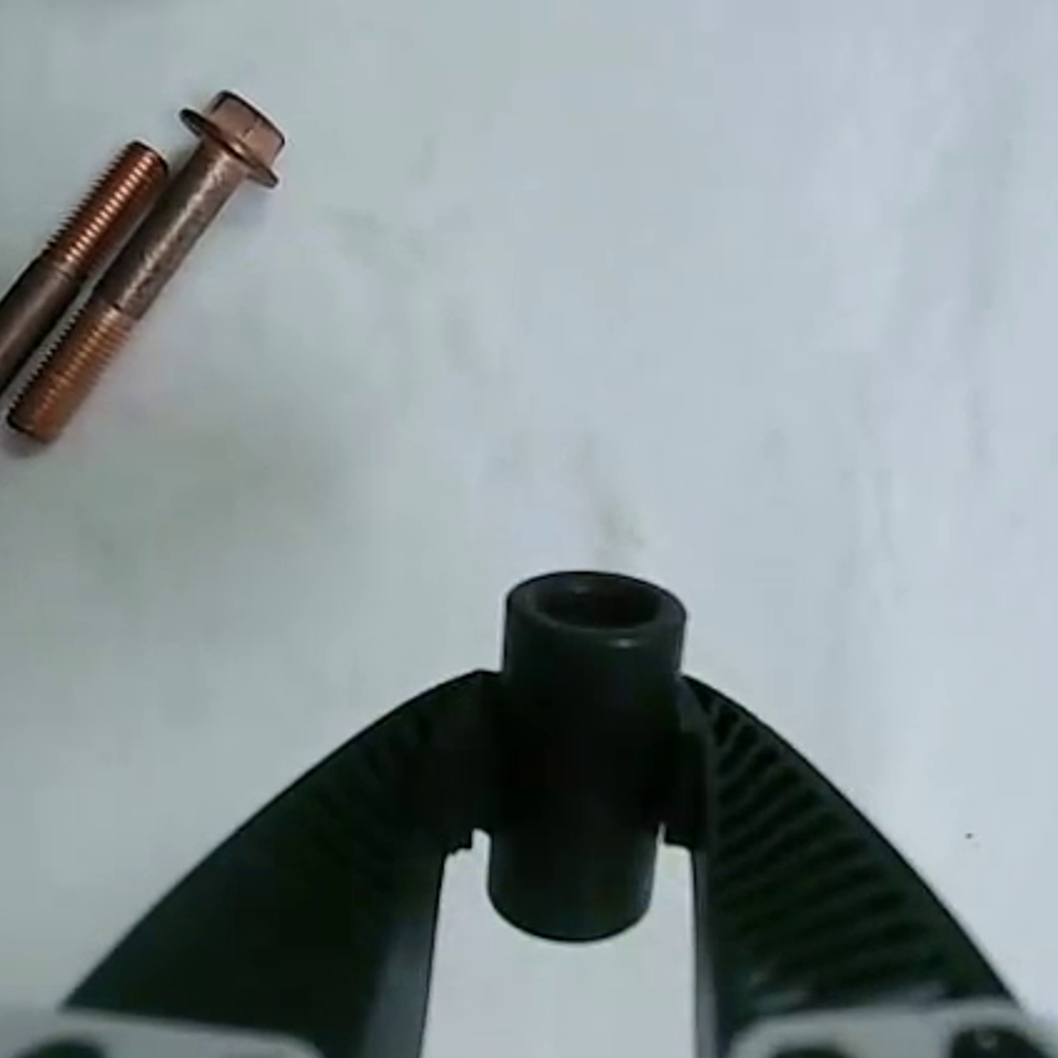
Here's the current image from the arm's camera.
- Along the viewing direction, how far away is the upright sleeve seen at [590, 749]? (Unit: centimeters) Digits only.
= 12.5
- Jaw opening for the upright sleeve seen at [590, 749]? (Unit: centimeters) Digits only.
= 2.0
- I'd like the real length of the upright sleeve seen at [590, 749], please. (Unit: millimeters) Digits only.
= 44
